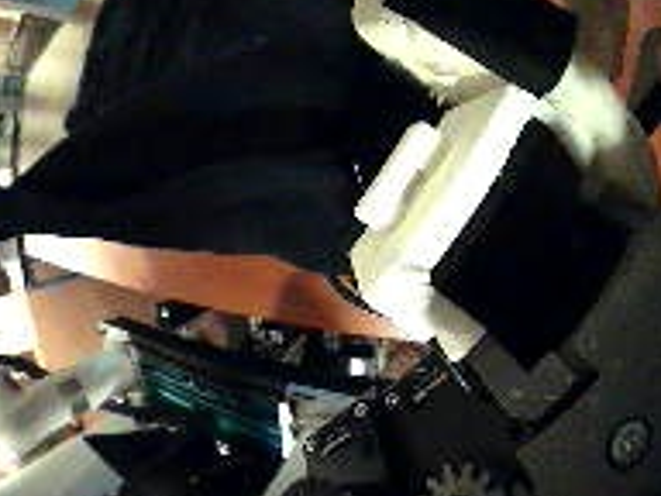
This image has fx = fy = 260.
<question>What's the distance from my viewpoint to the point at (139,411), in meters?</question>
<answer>0.403 m</answer>
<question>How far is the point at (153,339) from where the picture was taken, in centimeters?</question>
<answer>38.3 cm</answer>
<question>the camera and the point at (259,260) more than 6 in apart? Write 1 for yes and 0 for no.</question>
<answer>1</answer>
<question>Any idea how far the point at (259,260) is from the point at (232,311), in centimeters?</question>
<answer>6.6 cm</answer>
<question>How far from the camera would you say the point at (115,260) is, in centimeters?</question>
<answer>29.2 cm</answer>
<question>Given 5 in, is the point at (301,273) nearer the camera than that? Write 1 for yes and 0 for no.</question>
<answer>0</answer>
